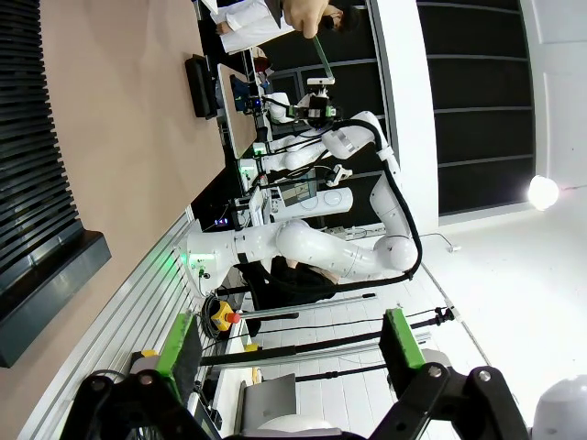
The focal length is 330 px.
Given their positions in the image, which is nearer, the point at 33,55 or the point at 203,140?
the point at 33,55

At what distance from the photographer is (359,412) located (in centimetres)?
266.7

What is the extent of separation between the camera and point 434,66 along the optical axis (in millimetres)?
4411

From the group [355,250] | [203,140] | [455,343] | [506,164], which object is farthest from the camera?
[506,164]

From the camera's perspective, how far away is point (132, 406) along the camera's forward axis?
0.091 meters

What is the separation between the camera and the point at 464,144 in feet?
16.035

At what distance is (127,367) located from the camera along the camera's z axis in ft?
1.874

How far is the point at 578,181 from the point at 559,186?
535 millimetres

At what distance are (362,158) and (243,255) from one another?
441.6cm

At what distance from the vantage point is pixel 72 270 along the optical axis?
244mm

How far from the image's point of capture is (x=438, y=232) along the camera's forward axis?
16.969ft

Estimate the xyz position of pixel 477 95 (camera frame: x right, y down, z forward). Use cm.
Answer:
(301.4, -211.4, 456.4)

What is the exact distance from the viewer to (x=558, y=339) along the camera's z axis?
2620 millimetres

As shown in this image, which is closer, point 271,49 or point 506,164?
point 271,49

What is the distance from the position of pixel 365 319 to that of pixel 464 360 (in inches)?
50.68

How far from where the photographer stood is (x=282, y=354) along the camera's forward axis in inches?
28.39

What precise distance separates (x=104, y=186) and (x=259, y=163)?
5.957ft

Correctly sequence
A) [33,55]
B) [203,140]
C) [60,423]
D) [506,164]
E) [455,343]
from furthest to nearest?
[506,164] > [455,343] > [203,140] > [60,423] > [33,55]

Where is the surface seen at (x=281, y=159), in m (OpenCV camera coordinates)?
(-0.076, -0.425, 2.110)

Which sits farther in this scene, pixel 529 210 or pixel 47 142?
pixel 529 210

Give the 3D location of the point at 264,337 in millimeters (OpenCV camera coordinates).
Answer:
(-334, 1327, 3749)

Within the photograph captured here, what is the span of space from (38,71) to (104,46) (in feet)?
0.652

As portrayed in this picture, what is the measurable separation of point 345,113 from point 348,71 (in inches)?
25.74
